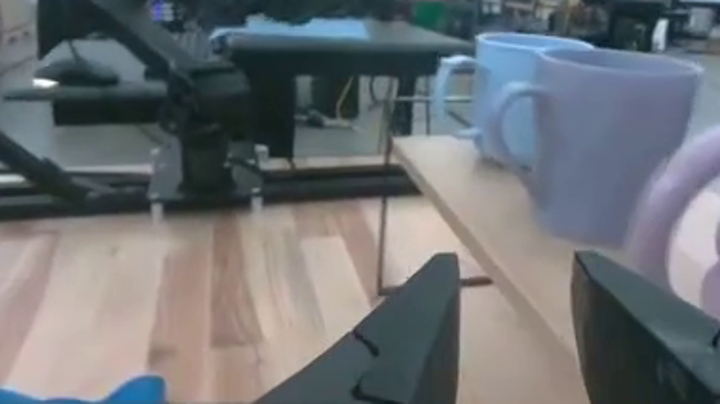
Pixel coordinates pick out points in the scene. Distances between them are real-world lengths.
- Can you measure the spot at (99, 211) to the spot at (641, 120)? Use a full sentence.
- The distance separating the spot at (99, 211) and the spot at (641, 120) is roughly 62.6 centimetres.
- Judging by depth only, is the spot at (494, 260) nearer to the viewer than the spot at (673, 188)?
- no
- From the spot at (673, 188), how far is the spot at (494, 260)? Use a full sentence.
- distance from the spot at (673, 188) to the spot at (494, 260) is roughly 13.9 centimetres
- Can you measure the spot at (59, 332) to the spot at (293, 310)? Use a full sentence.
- Measured point to point, the spot at (59, 332) and the spot at (293, 310) are 17.8 centimetres apart.
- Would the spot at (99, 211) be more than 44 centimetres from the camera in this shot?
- yes
